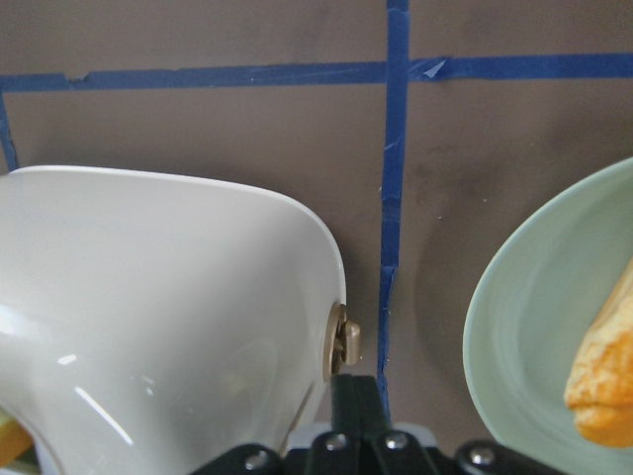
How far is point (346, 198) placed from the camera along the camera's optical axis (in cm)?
24.6

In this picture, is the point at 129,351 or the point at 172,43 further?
the point at 172,43

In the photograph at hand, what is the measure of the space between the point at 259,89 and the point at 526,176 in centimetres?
14.0

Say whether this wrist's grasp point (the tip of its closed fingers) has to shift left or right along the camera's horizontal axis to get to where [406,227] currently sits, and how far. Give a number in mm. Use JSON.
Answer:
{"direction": "right", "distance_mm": 34}

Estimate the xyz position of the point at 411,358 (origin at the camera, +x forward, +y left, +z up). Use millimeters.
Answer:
(271, -53, -74)

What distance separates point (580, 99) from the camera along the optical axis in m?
0.203

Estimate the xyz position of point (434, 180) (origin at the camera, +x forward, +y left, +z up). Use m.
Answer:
(0.231, -0.057, 0.027)

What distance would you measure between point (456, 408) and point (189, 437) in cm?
19.6

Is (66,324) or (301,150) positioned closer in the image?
(66,324)

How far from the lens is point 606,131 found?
20.5 cm

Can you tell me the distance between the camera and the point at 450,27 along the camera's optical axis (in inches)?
8.10

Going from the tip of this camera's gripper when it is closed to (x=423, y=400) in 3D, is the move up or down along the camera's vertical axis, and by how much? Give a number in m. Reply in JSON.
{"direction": "down", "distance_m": 0.041}

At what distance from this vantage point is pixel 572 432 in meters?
0.252

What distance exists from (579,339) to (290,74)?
202 mm

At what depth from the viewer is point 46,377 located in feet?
0.386

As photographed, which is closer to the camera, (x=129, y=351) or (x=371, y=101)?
(x=129, y=351)

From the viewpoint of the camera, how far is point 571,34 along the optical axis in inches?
7.67

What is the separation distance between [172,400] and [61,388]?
0.091 ft

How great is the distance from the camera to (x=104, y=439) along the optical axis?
0.118 metres

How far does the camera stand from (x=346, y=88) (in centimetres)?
22.7

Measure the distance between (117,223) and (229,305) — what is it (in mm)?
69

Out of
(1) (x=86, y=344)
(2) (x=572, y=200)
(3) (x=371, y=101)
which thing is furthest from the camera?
(3) (x=371, y=101)

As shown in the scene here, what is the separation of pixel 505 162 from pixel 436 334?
10.3cm

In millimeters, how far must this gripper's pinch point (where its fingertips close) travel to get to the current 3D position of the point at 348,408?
30

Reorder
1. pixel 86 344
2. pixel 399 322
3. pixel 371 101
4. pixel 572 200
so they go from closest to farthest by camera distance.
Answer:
pixel 86 344 → pixel 572 200 → pixel 371 101 → pixel 399 322

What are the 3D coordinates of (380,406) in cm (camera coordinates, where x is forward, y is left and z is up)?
(13.4, -1.7, -5.0)

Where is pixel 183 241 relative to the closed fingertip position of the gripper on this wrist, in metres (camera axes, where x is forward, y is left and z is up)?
(0.013, 0.063, 0.057)
